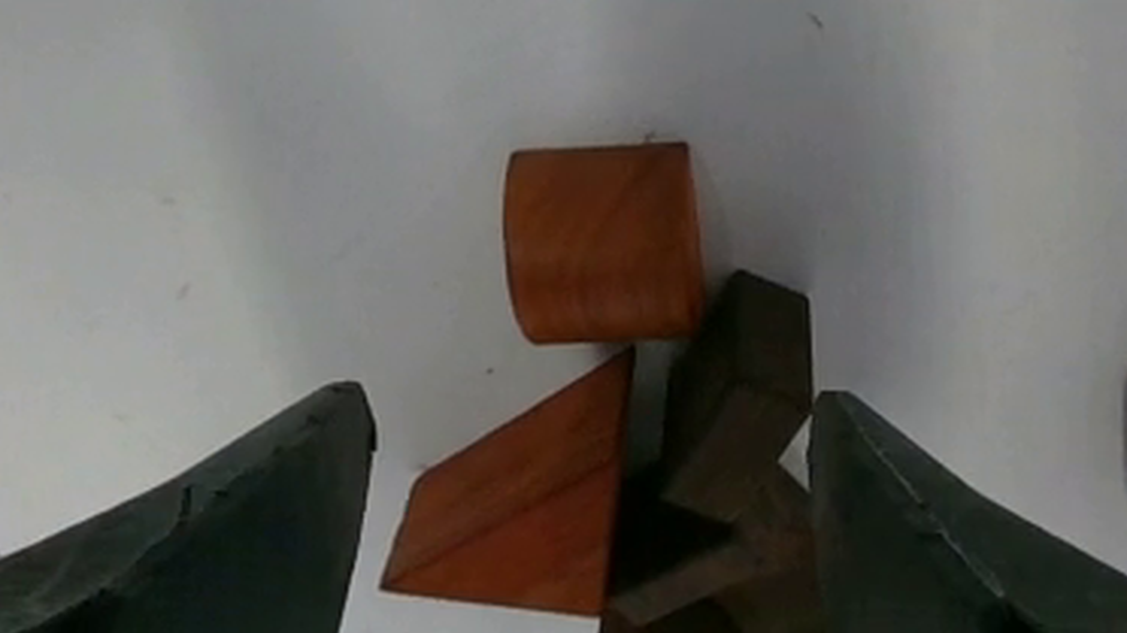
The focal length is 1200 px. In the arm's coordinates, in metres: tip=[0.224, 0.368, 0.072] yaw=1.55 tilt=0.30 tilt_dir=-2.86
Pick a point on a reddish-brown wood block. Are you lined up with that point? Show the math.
Reddish-brown wood block: at (598, 222)
Spot straight below the gripper: (622, 227)
Gap right in the picture ≈ -0.004 m
Gap up in the picture ≈ 0.000 m
Picture right, in the arm's axes = (cos(yaw), sin(yaw)) = (cos(1.55), sin(1.55)) = (0.021, 1.000)
Picture up, in the arm's axes = (-sin(yaw), cos(yaw)) = (-1.000, 0.021)
Move = gap right · picture right + gap up · picture up = -0.004 · (0.021, 1.000) + 0.000 · (-1.000, 0.021) = (0.000, -0.004) m
Target = tip + move = (0.224, 0.368) + (0.000, -0.004) = (0.224, 0.364) m
Length of the move = √(0.000² + (-0.004)²) = 0.004 m
Lined up (within 0.02 m)? 0.004 < 0.02, so yes
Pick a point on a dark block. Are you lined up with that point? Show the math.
Dark block: at (740, 383)
Spot straight below the gripper: (622, 227)
Gap right in the picture ≈ 0.019 m
Gap up in the picture ≈ -0.021 m
Picture right, in the arm's axes = (cos(yaw), sin(yaw)) = (cos(1.55), sin(1.55)) = (0.021, 1.000)
Picture up, in the arm's axes = (-sin(yaw), cos(yaw)) = (-1.000, 0.021)
Move = gap right · picture right + gap up · picture up = 0.019 · (0.021, 1.000) + (-0.021) · (-1.000, 0.021) = (0.021, 0.019) m
Target = tip + move = (0.224, 0.368) + (0.021, 0.019) = (0.245, 0.387) m
Length of the move = √(0.021² + 0.019²) = 0.028 m
Lined up (within 0.02 m)? 0.028 ≥ 0.02, so no
